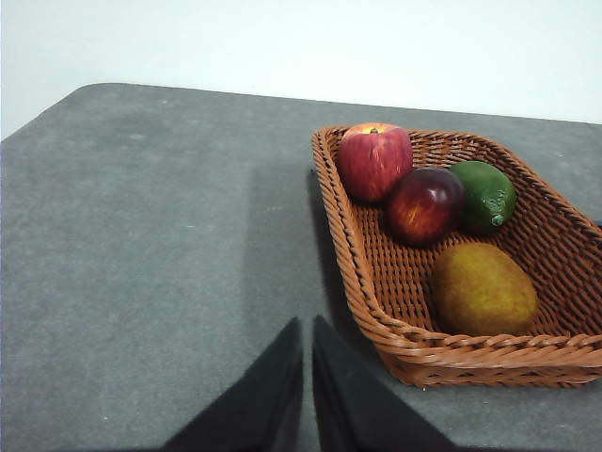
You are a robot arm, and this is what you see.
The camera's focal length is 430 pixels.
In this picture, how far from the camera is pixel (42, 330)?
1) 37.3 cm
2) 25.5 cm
2) 25.5 cm
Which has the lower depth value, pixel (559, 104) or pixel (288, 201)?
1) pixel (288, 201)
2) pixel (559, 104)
1) pixel (288, 201)
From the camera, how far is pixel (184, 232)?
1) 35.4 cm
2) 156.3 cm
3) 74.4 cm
1) 35.4 cm
